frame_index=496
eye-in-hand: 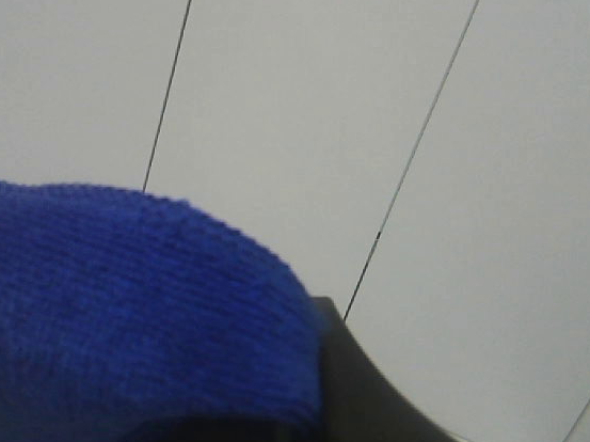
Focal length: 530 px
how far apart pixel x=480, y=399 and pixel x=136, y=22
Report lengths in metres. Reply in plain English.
roughly 0.665 m

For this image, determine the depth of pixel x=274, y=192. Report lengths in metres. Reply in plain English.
I'd say 0.694 m.

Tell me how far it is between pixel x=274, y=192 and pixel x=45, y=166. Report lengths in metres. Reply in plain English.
That's roughly 0.340 m.

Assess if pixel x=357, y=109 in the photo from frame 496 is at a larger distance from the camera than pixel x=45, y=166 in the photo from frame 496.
Nope.

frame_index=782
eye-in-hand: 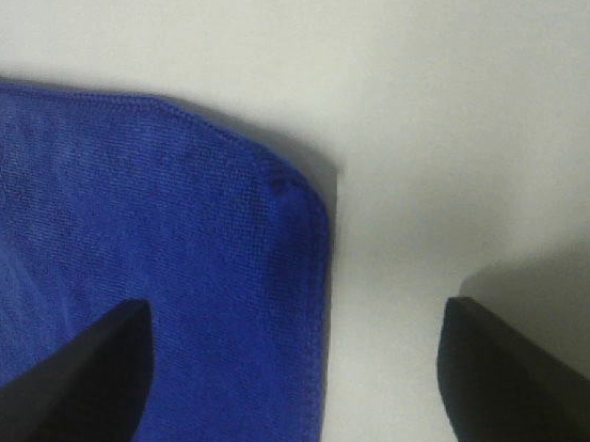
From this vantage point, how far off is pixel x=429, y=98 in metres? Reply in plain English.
Pixel x=429, y=98 sits about 0.121 m away.

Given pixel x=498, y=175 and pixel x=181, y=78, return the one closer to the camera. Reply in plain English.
Pixel x=498, y=175, by the look of it.

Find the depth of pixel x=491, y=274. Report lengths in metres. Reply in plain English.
I'd say 0.125 m.

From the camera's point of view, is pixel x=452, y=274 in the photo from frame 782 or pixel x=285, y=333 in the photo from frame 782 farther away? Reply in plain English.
The more distant is pixel x=285, y=333 in the photo from frame 782.

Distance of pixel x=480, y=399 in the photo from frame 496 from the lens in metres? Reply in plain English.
The camera is 0.726 m from pixel x=480, y=399 in the photo from frame 496.

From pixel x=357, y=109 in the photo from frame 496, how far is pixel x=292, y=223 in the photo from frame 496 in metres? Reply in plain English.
I get 0.172 m.

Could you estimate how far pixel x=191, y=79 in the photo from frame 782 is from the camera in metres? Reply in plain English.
Approximately 0.155 m.

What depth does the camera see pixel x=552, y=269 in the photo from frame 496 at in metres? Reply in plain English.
0.647 m.

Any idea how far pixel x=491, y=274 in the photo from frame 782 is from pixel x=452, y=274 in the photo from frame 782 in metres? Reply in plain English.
~0.009 m

